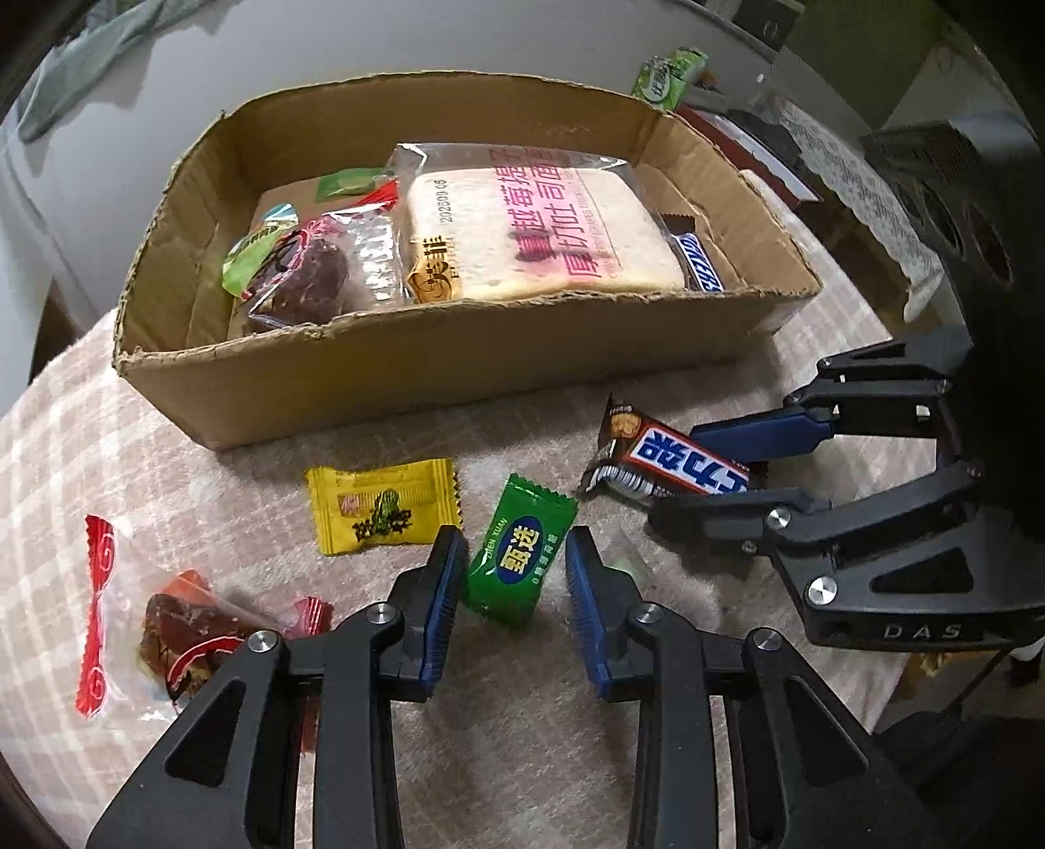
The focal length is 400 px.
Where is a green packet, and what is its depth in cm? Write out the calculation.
Pixel: (531, 520)
Edges: (484, 537), (548, 565)
Size in the image = √((548 - 484)² + (565 - 537)²) = 70 px
True size ≈ 2.3 cm
Depth = focal length × true size / size in the image = 400 × 2.3 / 70 = 13.1 cm
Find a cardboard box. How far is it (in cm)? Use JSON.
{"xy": [364, 364], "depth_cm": 9.4}
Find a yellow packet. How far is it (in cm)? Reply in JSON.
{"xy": [393, 505], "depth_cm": 12.0}
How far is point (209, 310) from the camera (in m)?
0.117
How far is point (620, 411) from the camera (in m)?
0.138
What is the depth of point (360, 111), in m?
0.148
